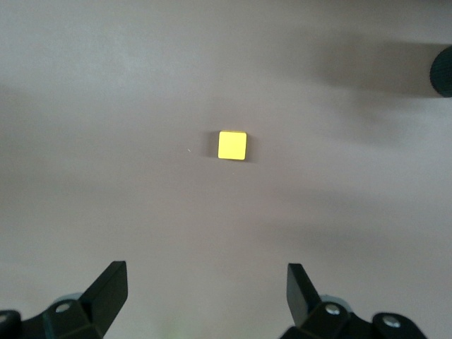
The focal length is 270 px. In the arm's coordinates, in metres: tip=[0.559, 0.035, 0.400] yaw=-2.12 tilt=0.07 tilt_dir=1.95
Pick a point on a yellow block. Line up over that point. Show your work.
Yellow block: pixel (233, 140)
Going straight down, the gripper lands at: (228, 166)
Error right in the picture ≈ 0.011 m
Error up in the picture ≈ 0.055 m
Picture right, in the arm's axes = (cos(yaw), sin(yaw)) = (cos(-2.12), sin(-2.12)) = (-0.522, -0.853)
Picture up, in the arm's axes = (-sin(yaw), cos(yaw)) = (0.853, -0.522)
Move = error right × picture right + error up × picture up = 0.011 × (-0.522, -0.853) + 0.055 × (0.853, -0.522) = (0.041, -0.038) m
New position = tip + move = (0.559, 0.035) + (0.041, -0.038) = (0.600, -0.003) m
Distance to move = √(0.041² + (-0.038)²) = 0.056 m
Lined up already (within 0.02 m)? 0.056 ≥ 0.02, so no
